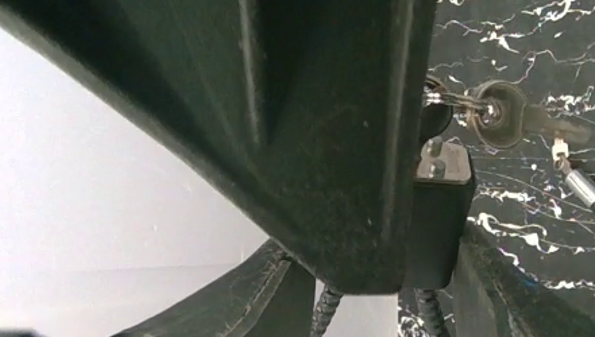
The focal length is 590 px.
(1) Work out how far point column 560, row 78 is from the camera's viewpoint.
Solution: 57.2 centimeters.
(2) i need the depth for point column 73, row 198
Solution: 67.8 centimeters.
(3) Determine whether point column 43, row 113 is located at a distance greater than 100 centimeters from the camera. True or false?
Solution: False.
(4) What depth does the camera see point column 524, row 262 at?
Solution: 62.4 centimeters.
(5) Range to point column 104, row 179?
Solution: 69.1 centimeters.
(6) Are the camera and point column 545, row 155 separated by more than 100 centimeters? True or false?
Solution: False.
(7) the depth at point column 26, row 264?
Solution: 65.9 centimeters.
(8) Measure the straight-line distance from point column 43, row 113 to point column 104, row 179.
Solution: 9.2 centimeters.
